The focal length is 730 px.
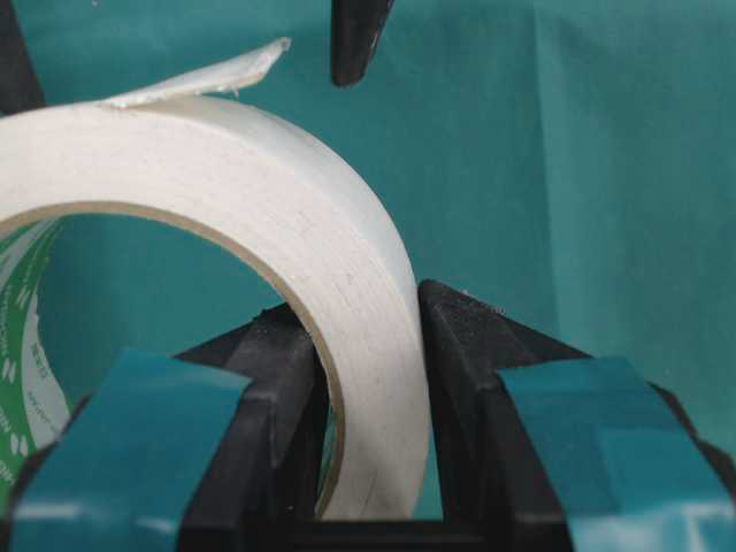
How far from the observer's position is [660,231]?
0.356 meters

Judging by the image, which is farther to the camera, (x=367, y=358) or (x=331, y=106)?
(x=331, y=106)

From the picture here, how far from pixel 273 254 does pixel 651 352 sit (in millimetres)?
303

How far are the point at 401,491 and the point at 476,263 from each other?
235 millimetres

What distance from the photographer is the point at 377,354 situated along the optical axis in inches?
4.71

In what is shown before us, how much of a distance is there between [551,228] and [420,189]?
0.220ft

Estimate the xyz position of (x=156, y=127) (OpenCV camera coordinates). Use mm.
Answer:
(-28, -21, 107)

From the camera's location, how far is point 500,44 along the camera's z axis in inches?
13.08

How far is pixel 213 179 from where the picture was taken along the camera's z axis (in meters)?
0.109

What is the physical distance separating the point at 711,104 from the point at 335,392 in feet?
0.980

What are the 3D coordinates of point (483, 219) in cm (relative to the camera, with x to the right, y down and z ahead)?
(6.1, -2.5, 34.9)

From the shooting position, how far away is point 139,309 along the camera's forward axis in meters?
0.340

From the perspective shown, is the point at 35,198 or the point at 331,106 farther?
the point at 331,106

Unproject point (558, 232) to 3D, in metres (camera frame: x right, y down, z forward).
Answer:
(0.097, -0.019, 0.356)

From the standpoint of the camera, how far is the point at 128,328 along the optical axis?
34.3 centimetres

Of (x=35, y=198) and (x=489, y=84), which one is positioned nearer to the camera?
(x=35, y=198)

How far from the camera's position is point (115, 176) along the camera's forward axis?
0.109 meters

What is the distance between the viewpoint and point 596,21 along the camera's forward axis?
33.9 centimetres

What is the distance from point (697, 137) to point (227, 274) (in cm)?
22.9

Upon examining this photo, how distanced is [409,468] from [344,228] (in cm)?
4.4

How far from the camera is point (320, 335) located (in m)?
0.118
